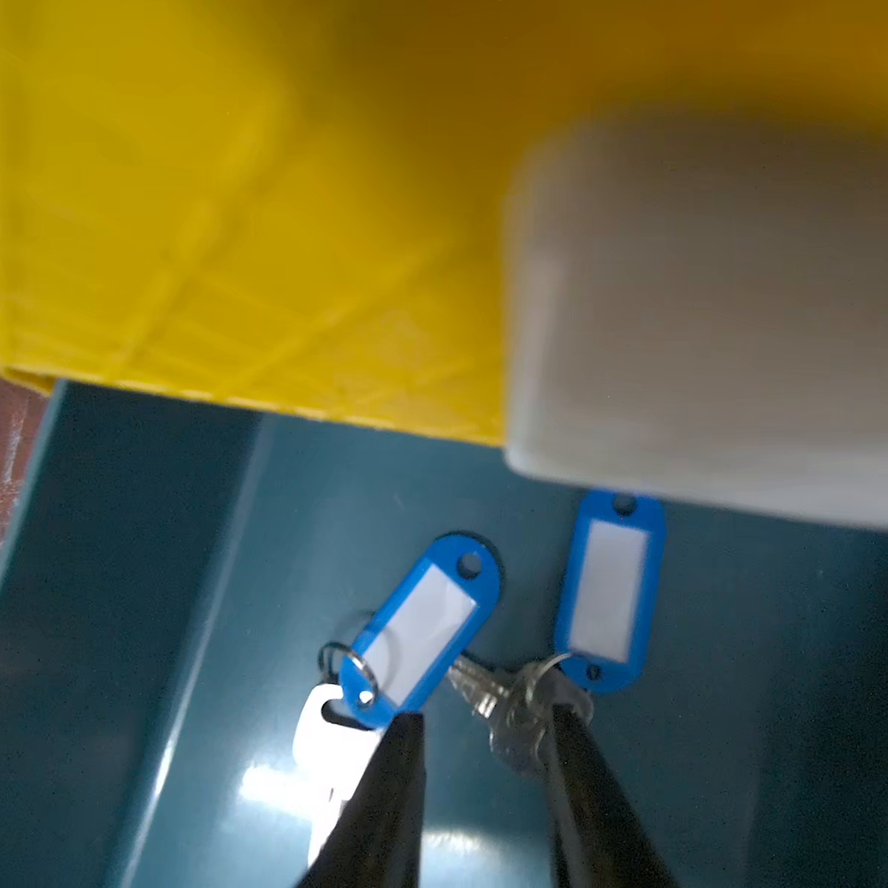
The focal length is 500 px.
**Question:** whats the distance gripper tips -> the blue-tagged key located at (412, 639)
(Unit: cm) Return JSON.
**Answer:** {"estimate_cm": 3.7}

